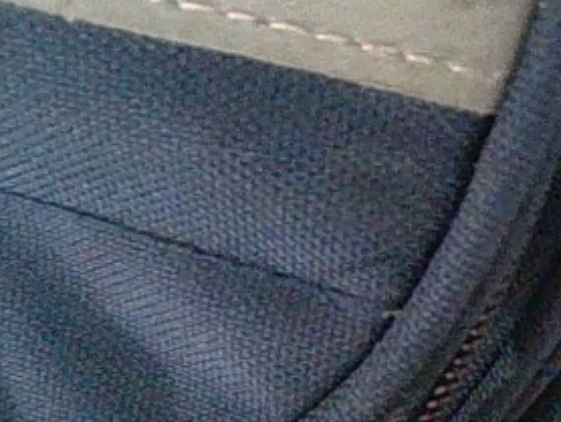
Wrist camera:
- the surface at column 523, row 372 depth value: 87mm
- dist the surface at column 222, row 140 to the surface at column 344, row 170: 12mm
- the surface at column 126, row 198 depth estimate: 83mm
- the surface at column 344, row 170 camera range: 76mm
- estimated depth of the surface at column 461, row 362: 81mm
